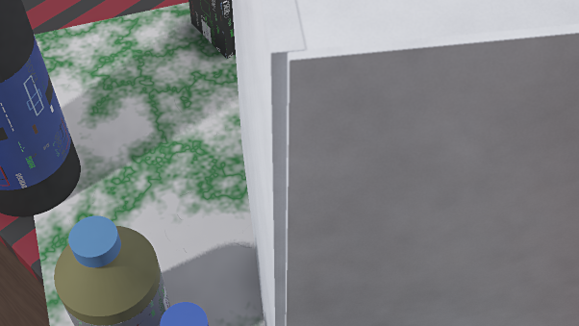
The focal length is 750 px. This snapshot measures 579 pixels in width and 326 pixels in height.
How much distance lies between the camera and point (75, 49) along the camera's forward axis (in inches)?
29.71

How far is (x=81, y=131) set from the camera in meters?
0.691

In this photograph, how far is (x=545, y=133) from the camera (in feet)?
0.956

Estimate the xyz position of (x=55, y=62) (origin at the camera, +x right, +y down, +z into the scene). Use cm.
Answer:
(-23.3, -9.9, 74.3)

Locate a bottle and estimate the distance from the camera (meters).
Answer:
[113,293], 0.474 meters

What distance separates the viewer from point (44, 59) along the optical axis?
746mm

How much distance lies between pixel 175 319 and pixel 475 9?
12.22 inches

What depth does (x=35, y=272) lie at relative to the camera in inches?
24.05

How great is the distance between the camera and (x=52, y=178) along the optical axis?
61.6cm

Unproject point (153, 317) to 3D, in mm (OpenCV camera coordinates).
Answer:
(-94, 107, 513)

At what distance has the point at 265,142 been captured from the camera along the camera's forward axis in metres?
0.317

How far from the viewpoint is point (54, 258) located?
611mm

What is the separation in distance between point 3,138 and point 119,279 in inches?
6.33
